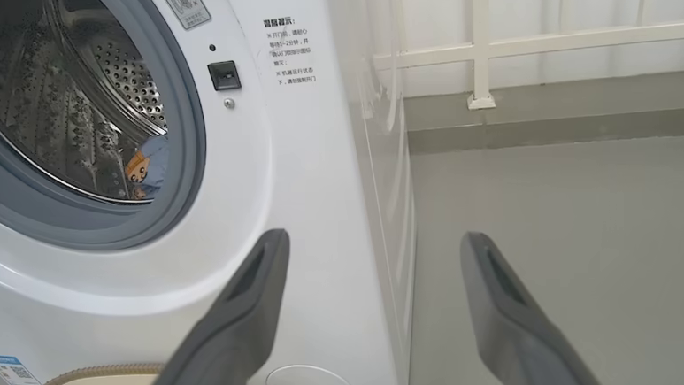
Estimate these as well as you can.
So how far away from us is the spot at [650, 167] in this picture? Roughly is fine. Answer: 904 mm
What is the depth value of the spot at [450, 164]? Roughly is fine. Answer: 1071 mm
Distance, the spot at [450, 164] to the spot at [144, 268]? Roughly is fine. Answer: 781 mm
